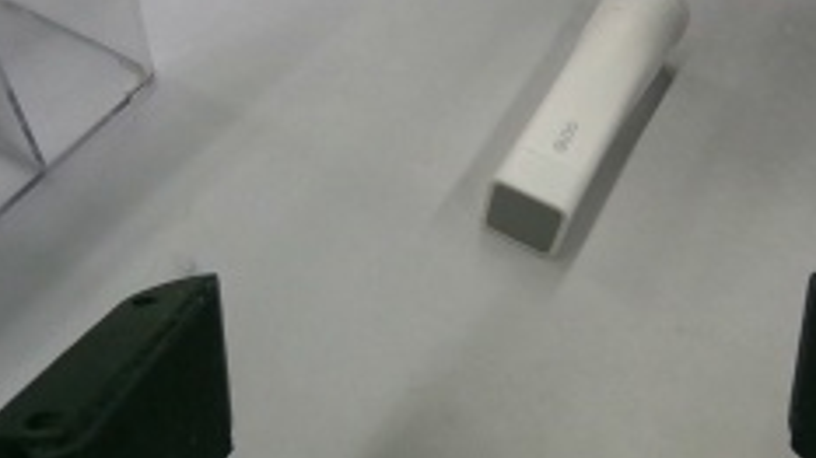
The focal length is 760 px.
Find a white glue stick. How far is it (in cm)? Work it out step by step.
Pixel: (639, 19)
Endpoints: (551, 87), (618, 125)
Size in pixels = √((618 − 551)² + (125 − 87)²) = 77 px
True size ≈ 1.9 cm
Distance = focal length × true size ÷ size in pixels = 760 × 1.9 ÷ 77 = 18.8 cm
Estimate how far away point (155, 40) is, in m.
0.210
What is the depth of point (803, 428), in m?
0.095
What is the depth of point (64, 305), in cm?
16.1
